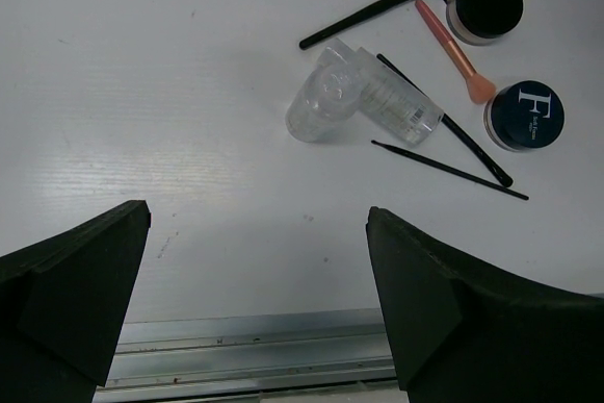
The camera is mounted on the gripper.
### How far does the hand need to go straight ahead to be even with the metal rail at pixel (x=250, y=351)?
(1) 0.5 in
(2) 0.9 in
(2) 0.9 in

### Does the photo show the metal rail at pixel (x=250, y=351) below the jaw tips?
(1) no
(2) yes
(2) yes

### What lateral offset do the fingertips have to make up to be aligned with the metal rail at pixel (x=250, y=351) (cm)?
1.3 cm left

